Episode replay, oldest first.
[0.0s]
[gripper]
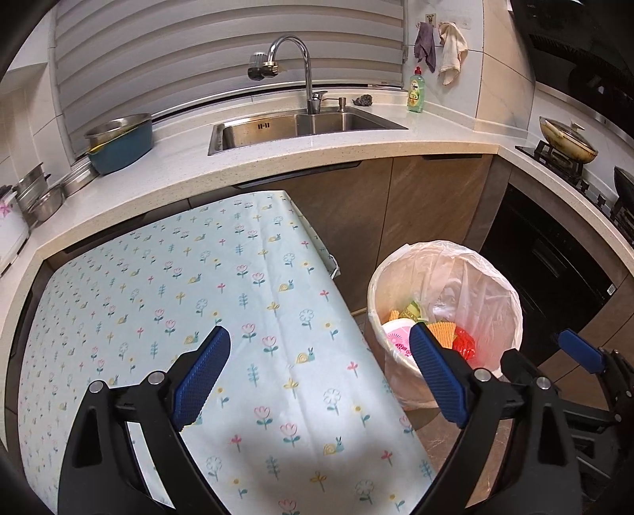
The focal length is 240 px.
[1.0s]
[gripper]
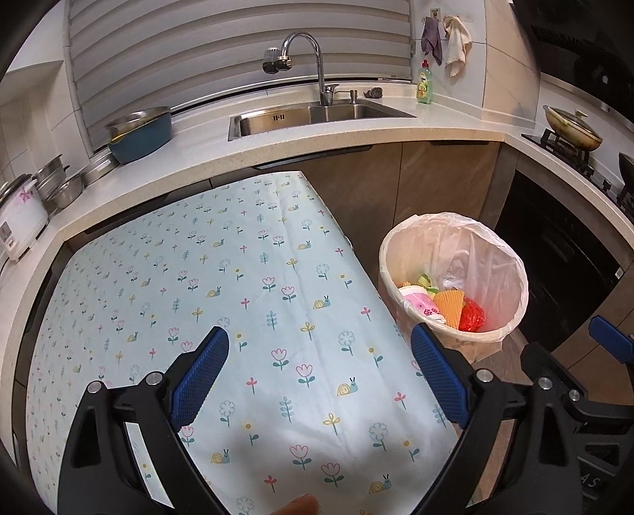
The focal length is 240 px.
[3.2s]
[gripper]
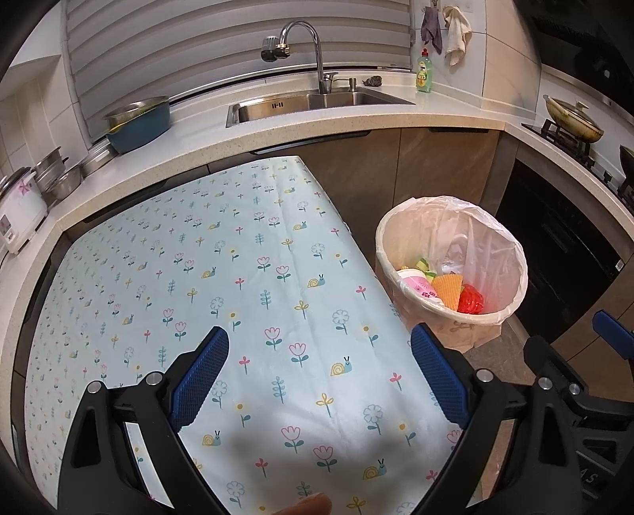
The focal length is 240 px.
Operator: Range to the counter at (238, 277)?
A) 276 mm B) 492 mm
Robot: A) 276 mm
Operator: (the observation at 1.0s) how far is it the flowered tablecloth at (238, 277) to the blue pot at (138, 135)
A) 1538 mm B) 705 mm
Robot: B) 705 mm
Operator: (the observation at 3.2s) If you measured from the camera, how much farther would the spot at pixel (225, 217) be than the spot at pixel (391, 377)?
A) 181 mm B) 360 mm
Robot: A) 181 mm
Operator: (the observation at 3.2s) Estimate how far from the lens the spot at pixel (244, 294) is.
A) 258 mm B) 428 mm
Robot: A) 258 mm
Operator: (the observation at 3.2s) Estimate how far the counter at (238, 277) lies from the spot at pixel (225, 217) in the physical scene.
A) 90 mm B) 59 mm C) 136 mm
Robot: C) 136 mm
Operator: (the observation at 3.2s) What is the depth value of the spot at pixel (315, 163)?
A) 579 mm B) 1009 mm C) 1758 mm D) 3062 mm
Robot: A) 579 mm
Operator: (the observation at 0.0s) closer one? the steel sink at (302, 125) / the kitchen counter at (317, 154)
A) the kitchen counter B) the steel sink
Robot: A) the kitchen counter
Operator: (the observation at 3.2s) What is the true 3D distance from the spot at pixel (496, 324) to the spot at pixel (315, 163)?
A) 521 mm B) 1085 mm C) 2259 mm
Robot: A) 521 mm
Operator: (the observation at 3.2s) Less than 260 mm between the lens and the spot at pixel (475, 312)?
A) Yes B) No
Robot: B) No
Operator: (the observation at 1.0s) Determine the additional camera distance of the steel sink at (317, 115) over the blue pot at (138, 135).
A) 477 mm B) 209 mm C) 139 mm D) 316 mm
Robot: D) 316 mm
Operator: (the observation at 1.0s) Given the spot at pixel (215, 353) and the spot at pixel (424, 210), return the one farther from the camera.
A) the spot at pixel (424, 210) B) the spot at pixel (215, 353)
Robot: A) the spot at pixel (424, 210)
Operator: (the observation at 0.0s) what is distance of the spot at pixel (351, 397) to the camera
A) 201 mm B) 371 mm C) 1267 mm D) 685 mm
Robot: A) 201 mm
